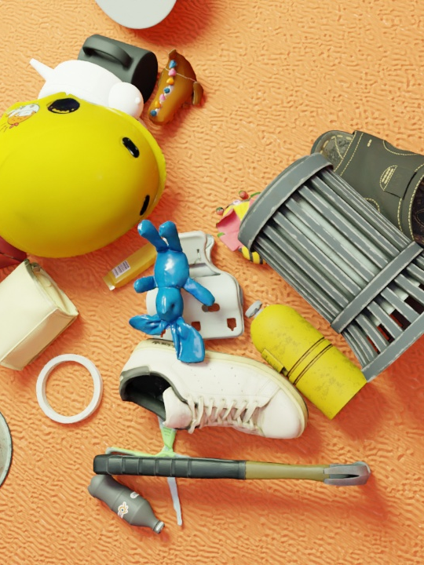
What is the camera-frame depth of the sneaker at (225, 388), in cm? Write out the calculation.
Opposite edges: (119, 376), (307, 419)
True span parallel to the image plane ≈ 23.3 cm
Span in pixels = √((307 − 119)² + (419 − 376)²) = 193 px
Focal length ≈ 720 px
Depth = focal length × true span ÷ span in pixels = 720 × 23.3 ÷ 193 = 86.9 cm
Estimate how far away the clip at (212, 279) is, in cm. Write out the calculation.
Opposite edges: (202, 231), (202, 339)
True span parallel to the image plane ≈ 14.0 cm
Span in pixels = 339 − 231 = 108 px
Depth = focal length × true span ÷ span in pixels = 720 × 14.0 ÷ 108 = 93.3 cm
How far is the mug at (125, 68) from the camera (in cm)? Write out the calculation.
Opposite edges: (86, 38), (156, 84)
True span parallel to the image plane ≈ 11.3 cm
Span in pixels = √((156 − 86)² + (84 − 38)²) = 84 px
Depth = focal length × true span ÷ span in pixels = 720 × 11.3 ÷ 84 = 96.9 cm
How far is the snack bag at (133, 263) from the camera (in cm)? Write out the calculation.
Opposite edges: (106, 285), (155, 248)
True span parallel to the image plane ≈ 8.3 cm
Span in pixels = √((155 − 106)² + (285 − 248)²) = 61 px
Depth = focal length × true span ÷ span in pixels = 720 × 8.3 ÷ 61 = 98.0 cm
